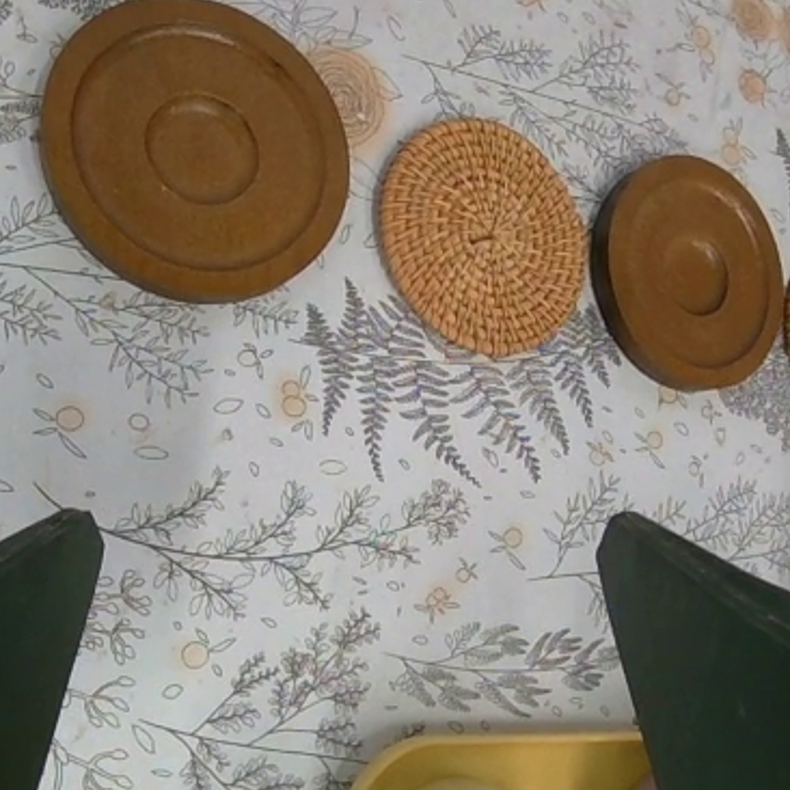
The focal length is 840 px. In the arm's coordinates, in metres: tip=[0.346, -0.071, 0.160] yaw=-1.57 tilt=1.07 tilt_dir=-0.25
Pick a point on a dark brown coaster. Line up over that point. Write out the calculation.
Dark brown coaster: at (193, 132)
Going straight down, the gripper lands at: (168, 537)
Offset right in the picture ≈ 0.001 m
Offset up in the picture ≈ 0.141 m
Picture right, in the arm's axes = (cos(yaw), sin(yaw)) = (cos(-1.57), sin(-1.57)) = (0.001, -1.000)
Picture up, in the arm's axes = (-sin(yaw), cos(yaw)) = (1.000, 0.001)
Move = offset right × picture right + offset up × picture up = 0.001 × (0.001, -1.000) + 0.141 × (1.000, 0.001) = (0.141, -0.001) m
New position = tip + move = (0.346, -0.071) + (0.141, -0.001) = (0.487, -0.072) m
Distance to move = √(0.141² + (-0.001)²) = 0.141 m
Lined up before the move (within 0.02 m)? 0.141 ≥ 0.02, so no
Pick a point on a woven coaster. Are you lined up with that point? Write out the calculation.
Woven coaster: at (484, 242)
Going straight down, the gripper lands at: (168, 537)
Offset right in the picture ≈ 0.121 m
Offset up in the picture ≈ 0.119 m
Picture right, in the arm's axes = (cos(yaw), sin(yaw)) = (cos(-1.57), sin(-1.57)) = (0.001, -1.000)
Picture up, in the arm's axes = (-sin(yaw), cos(yaw)) = (1.000, 0.001)
Move = offset right × picture right + offset up × picture up = 0.121 × (0.001, -1.000) + 0.119 × (1.000, 0.001) = (0.119, -0.121) m
New position = tip + move = (0.346, -0.071) + (0.119, -0.121) = (0.465, -0.192) m
Distance to move = √(0.119² + (-0.121)²) = 0.170 m
Lined up (within 0.02 m)? 0.170 ≥ 0.02, so no
